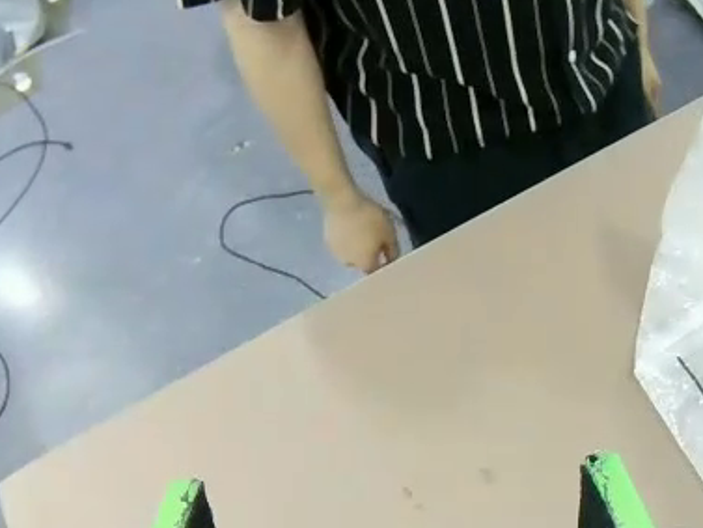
Is the point at 159,140 more than 0.9 m from where the picture was taken? Return JSON. Answer: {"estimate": true}
The point at 595,487 closer than the point at 487,273? Return JSON. Answer: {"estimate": true}
what's the real distance the point at 487,273 to the point at 28,377
[m] Return JSON. Answer: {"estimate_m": 1.55}
